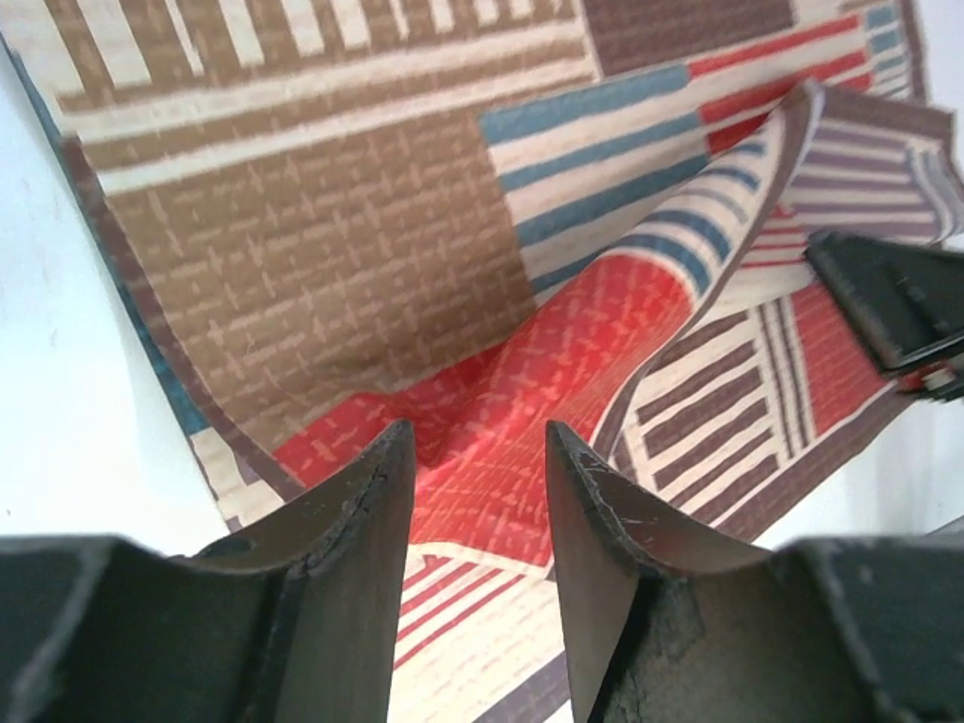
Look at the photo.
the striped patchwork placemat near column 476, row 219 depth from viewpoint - 273 mm
